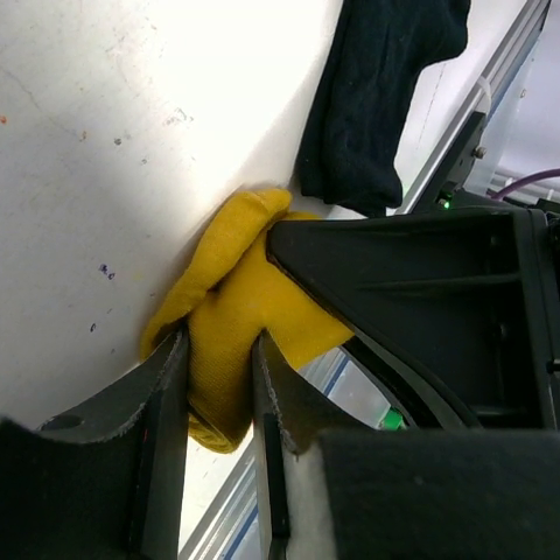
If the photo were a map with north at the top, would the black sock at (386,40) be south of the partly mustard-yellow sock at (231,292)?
no
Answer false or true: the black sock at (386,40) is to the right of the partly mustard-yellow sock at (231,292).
true
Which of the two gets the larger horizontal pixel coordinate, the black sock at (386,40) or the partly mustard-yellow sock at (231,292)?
the black sock
